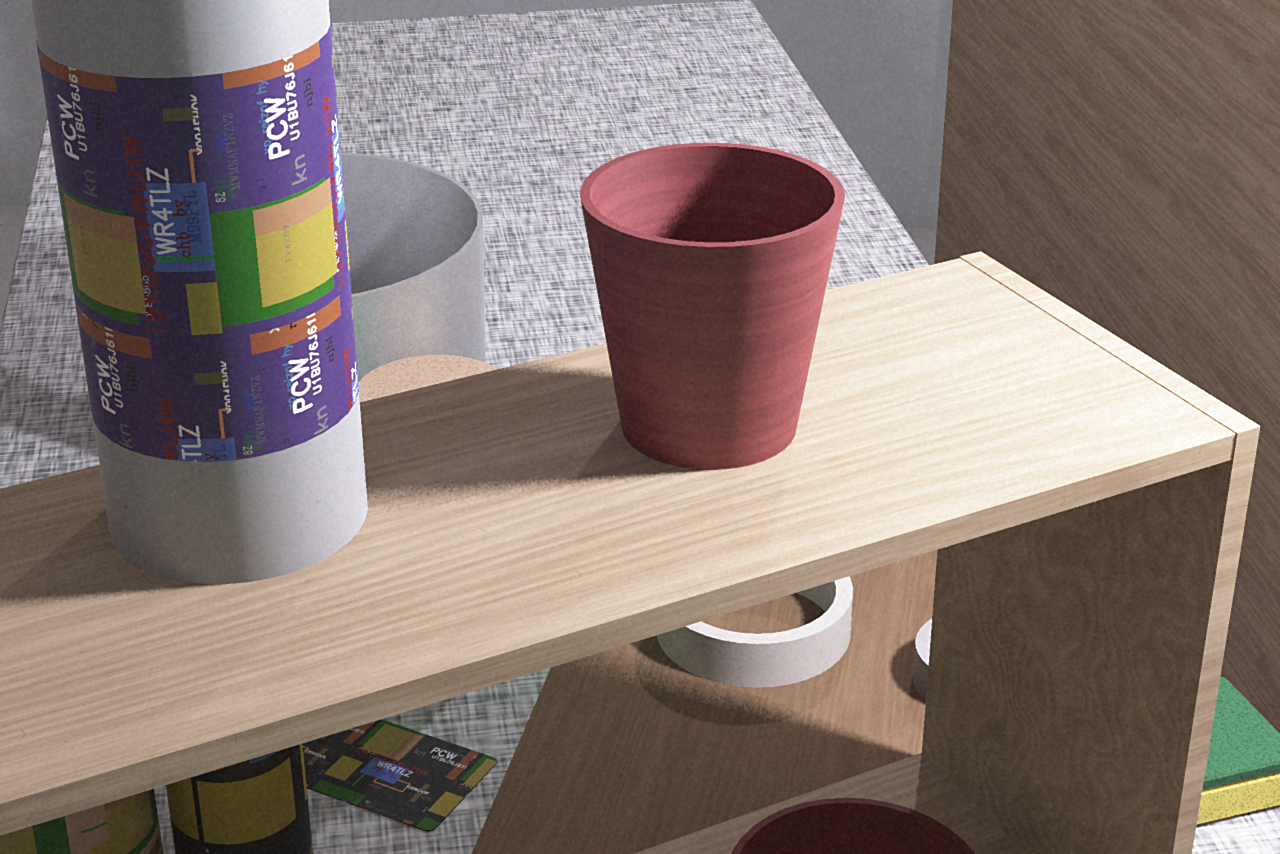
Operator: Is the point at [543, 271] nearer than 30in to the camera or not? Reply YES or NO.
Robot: NO
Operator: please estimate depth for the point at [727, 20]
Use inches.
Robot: 69.8
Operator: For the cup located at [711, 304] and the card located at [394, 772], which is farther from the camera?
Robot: card
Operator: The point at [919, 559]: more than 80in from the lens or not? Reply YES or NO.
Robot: NO
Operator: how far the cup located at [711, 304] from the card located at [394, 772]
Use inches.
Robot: 14.3
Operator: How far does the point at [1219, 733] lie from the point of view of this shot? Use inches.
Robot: 34.9
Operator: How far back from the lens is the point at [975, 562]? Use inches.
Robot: 32.6
